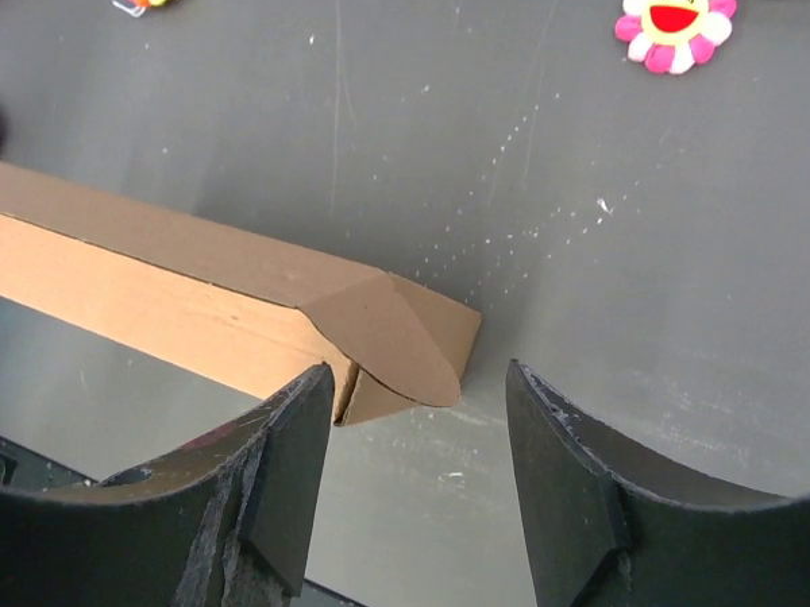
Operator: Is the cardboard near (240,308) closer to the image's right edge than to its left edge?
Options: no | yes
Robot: no
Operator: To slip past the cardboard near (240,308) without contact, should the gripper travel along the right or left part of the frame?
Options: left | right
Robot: right
